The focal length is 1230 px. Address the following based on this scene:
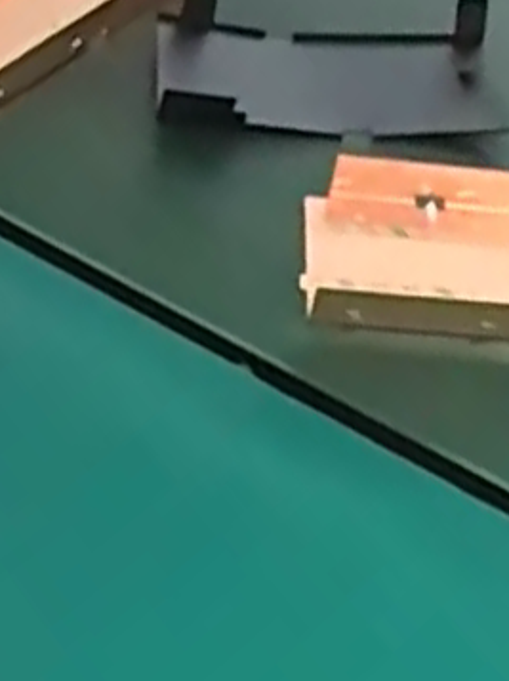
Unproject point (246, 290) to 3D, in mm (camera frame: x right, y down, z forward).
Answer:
(-4, -26, 638)

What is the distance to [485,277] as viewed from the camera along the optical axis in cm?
58.7

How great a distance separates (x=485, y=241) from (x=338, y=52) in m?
0.15

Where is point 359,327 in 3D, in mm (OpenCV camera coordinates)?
(45, -6, 538)

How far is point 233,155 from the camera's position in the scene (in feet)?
2.00

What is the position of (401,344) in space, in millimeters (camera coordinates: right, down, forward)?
(64, 2, 545)

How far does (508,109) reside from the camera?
25.46 inches

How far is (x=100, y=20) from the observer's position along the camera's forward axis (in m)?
0.63

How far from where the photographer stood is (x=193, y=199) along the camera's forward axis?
623 mm

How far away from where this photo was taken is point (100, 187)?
2.282 feet

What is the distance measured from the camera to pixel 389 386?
0.56 meters

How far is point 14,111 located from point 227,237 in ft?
0.43

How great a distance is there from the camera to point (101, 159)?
0.68m

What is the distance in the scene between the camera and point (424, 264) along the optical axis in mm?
587

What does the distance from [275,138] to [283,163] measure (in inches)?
0.53
